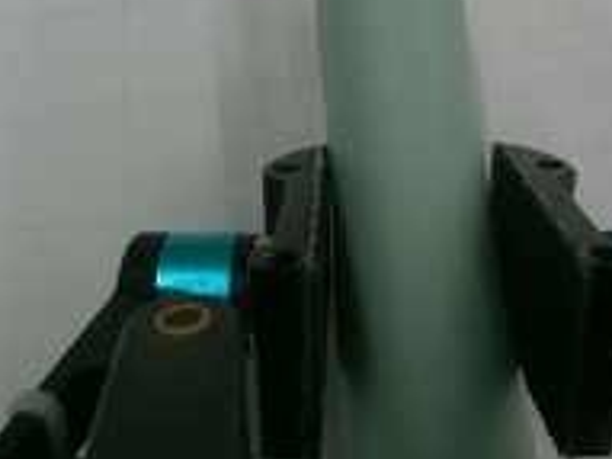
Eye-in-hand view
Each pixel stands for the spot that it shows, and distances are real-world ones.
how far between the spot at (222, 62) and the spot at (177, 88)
0.4 in
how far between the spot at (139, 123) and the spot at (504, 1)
2.7 in
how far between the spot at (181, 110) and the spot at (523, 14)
2.5 in
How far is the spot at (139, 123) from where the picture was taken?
Roughly 4.7 in from the viewpoint.
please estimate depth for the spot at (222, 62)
The depth is 4.8 in.
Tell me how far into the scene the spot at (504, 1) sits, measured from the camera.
It's 4.8 in away.
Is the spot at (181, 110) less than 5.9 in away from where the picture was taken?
yep
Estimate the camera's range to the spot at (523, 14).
That's 4.8 in.
